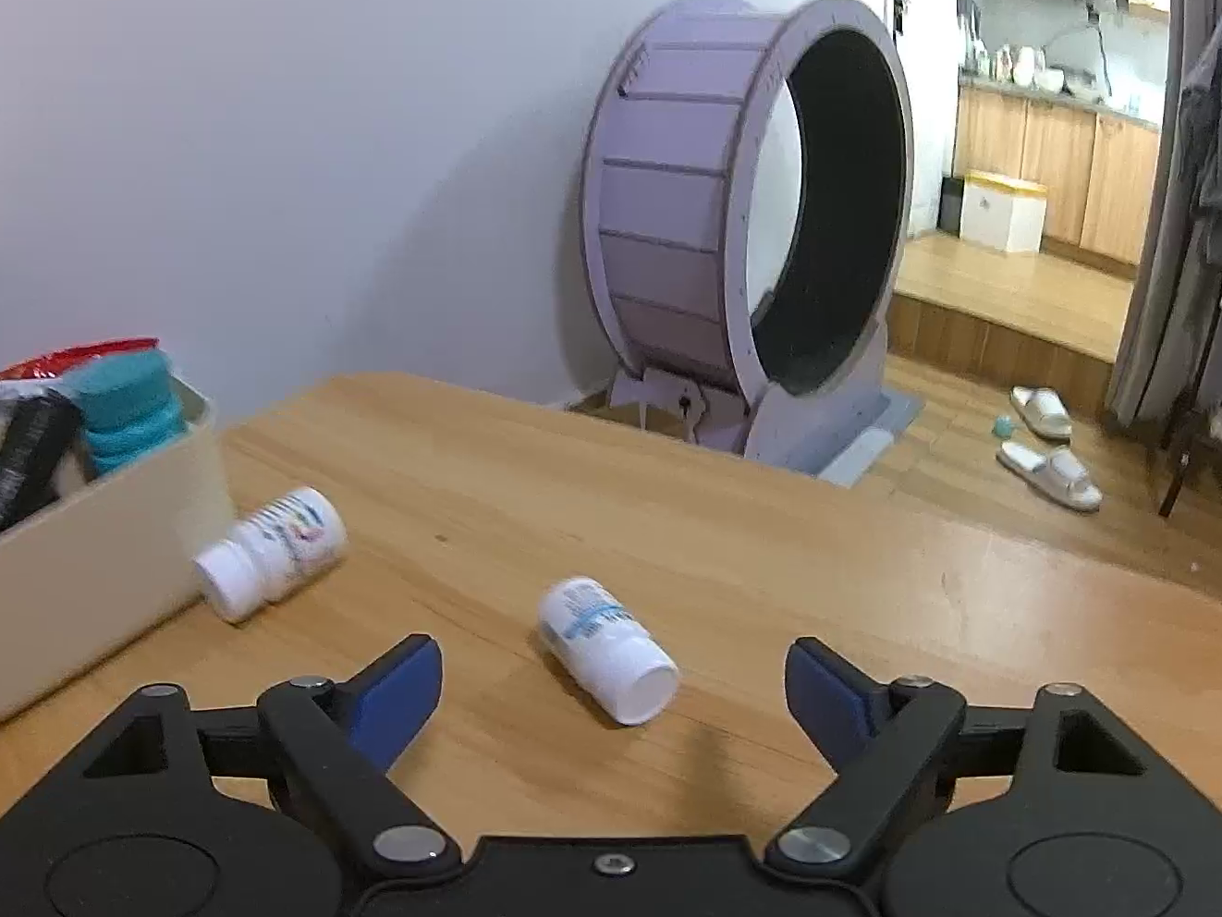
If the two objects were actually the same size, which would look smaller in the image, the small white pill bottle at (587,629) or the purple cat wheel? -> The purple cat wheel.
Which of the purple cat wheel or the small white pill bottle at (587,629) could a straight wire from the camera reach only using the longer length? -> The purple cat wheel.
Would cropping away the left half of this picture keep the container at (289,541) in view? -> No.
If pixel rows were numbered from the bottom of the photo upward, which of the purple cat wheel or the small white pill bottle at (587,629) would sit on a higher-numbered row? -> The purple cat wheel.
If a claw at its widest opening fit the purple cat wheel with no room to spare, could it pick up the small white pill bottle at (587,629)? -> Yes.
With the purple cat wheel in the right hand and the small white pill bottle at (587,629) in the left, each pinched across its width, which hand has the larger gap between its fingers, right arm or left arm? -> Right arm.
